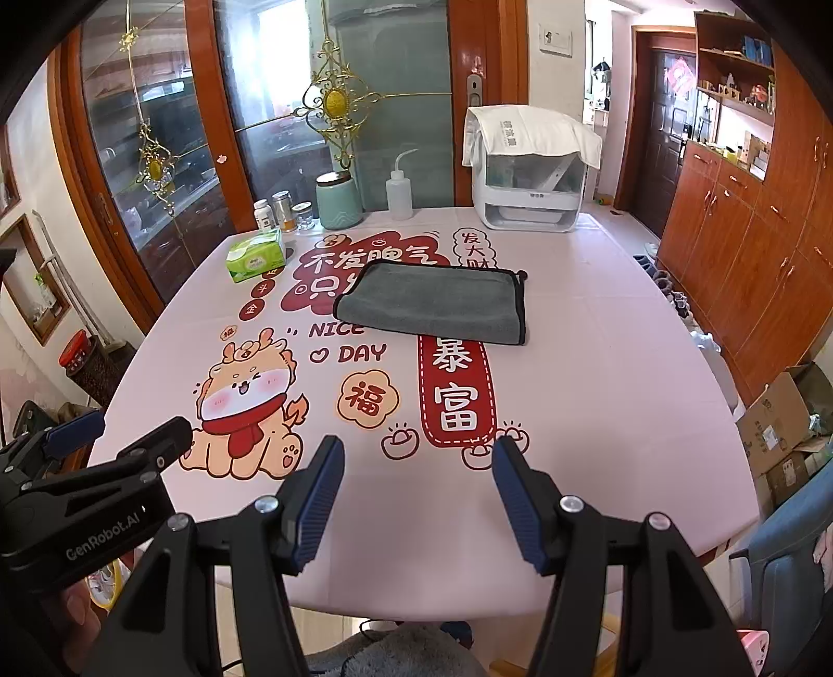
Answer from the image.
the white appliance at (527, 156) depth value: 56.6 centimetres
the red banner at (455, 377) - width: 9.7 centimetres
